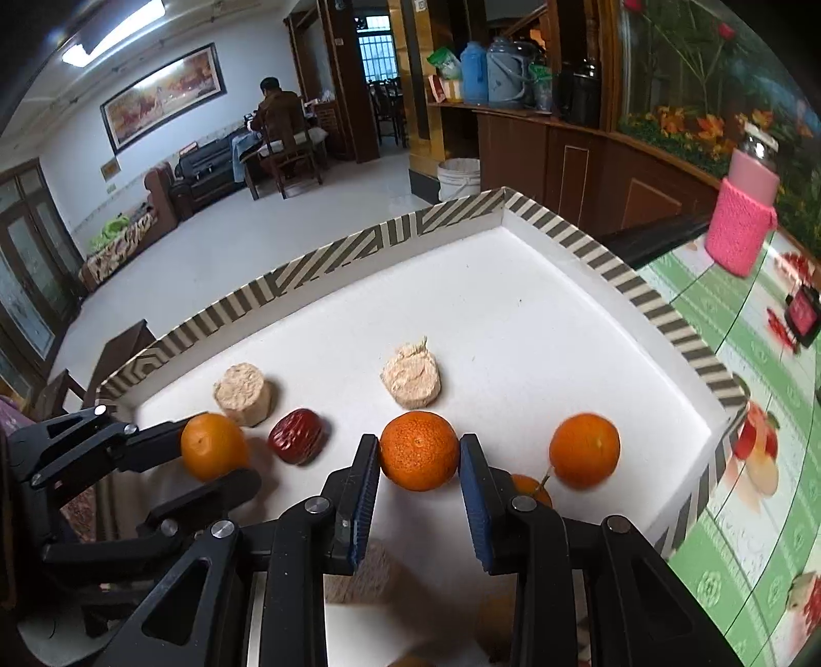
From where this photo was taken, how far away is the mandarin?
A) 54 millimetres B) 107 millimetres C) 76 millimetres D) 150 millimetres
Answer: B)
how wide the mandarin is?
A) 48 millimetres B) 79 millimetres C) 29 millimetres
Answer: C)
